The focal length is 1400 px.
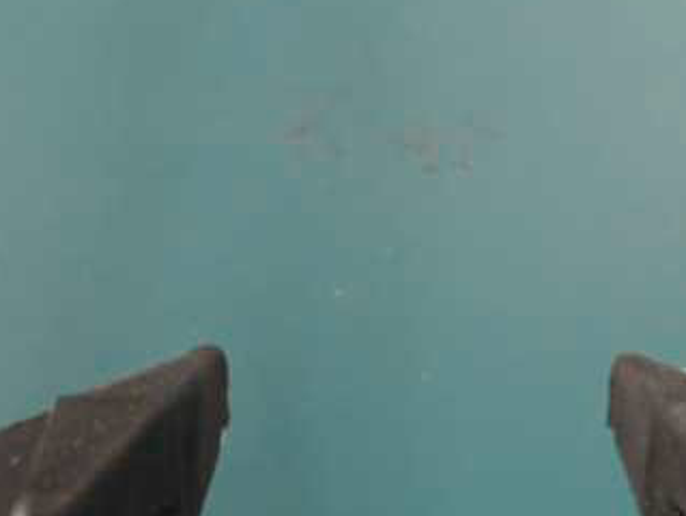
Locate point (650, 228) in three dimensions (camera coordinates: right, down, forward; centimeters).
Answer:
(7.9, -0.7, 35.7)

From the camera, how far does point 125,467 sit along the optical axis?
114mm

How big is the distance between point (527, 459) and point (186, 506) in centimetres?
18.8

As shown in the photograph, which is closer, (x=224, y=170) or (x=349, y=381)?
(x=349, y=381)

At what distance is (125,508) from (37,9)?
0.972 feet

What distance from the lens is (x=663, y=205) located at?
1.187 ft

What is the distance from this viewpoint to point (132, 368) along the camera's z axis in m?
0.324

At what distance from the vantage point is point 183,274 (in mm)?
340

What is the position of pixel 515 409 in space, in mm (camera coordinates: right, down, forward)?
(40, 35, 323)

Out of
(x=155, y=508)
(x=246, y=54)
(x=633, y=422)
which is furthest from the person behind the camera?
(x=246, y=54)

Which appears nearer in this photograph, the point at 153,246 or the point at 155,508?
the point at 155,508

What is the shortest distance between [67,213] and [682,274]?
15.4 cm

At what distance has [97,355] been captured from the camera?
325mm

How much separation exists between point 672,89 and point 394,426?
135 millimetres

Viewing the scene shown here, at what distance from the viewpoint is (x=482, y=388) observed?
0.326m

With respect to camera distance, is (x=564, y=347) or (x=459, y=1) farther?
(x=459, y=1)

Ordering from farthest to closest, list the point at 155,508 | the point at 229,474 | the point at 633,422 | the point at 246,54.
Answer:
the point at 246,54 → the point at 229,474 → the point at 633,422 → the point at 155,508

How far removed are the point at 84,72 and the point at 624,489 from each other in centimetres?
17.9

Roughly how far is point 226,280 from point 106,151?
0.051 m

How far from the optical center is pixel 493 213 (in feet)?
1.171

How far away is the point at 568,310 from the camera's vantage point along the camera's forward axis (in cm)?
34.0

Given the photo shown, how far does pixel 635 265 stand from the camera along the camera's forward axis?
0.350 m

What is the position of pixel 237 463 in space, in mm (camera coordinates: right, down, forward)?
(-23, 46, 311)
